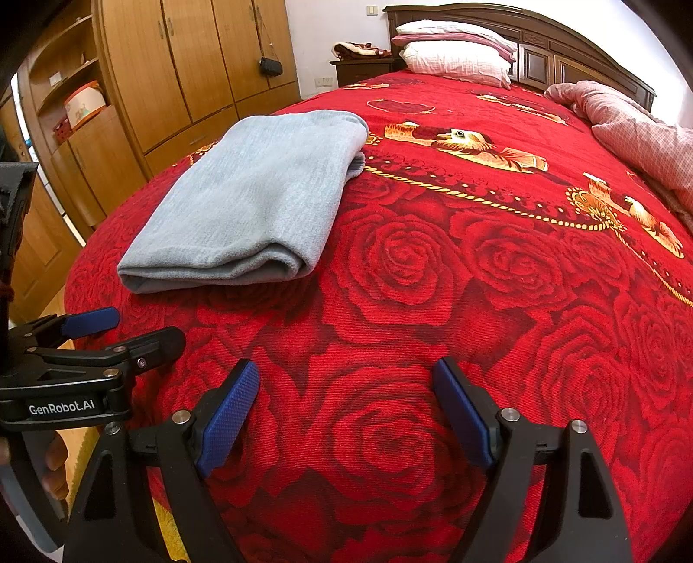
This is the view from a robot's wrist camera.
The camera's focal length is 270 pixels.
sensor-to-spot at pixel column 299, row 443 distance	9.4cm
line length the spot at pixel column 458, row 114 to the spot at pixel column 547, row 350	46.8cm
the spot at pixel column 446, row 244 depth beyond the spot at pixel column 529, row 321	3.7cm
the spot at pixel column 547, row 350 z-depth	10.3cm
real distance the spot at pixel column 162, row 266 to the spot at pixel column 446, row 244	16.8cm
